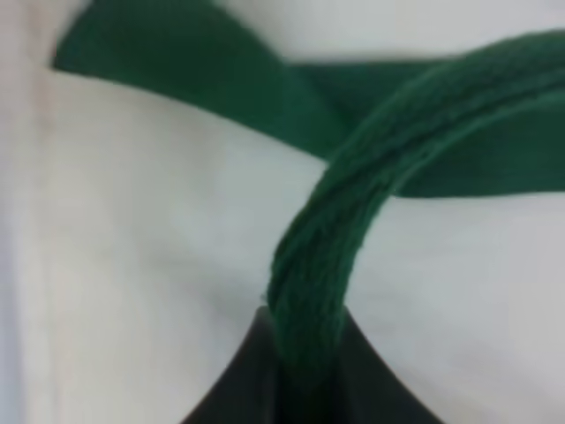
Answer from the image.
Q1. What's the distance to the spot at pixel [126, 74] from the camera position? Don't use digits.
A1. Eighteen centimetres

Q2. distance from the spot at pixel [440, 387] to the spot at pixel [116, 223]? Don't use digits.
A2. Fourteen centimetres

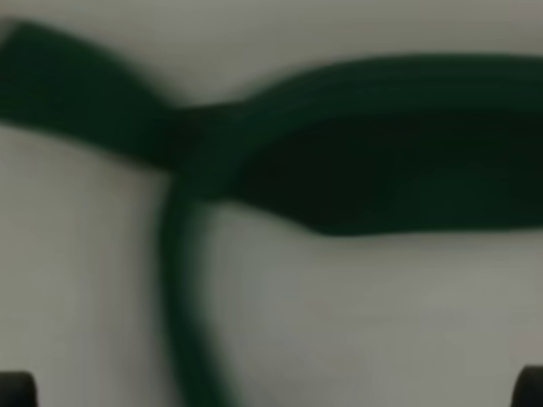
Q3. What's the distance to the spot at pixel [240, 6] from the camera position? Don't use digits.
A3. Twenty-seven centimetres

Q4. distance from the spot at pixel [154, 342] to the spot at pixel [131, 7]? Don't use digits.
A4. Eleven centimetres

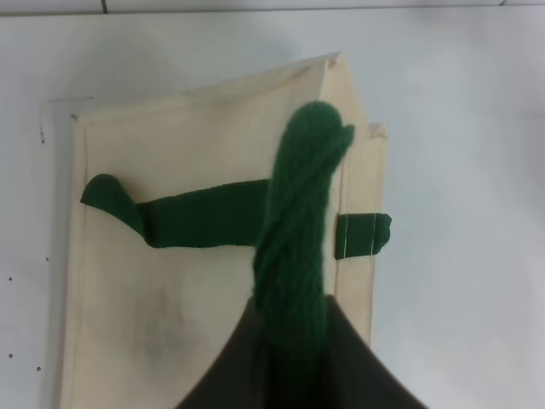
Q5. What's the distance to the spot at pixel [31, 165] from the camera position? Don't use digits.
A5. Forty-six centimetres

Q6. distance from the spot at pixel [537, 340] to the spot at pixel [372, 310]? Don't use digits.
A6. Seventeen centimetres

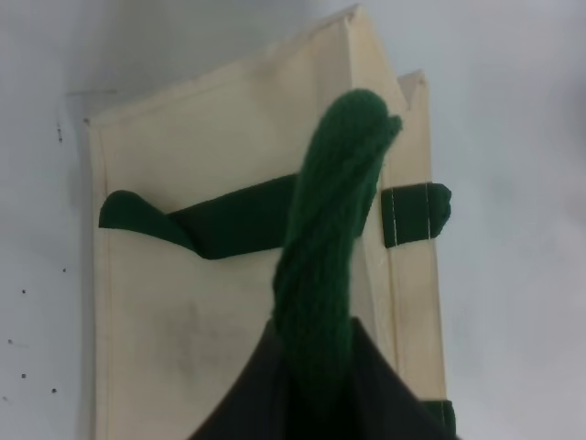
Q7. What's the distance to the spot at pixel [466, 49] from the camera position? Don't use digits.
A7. Fifty centimetres

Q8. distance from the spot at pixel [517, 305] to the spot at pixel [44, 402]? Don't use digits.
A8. Thirty-nine centimetres

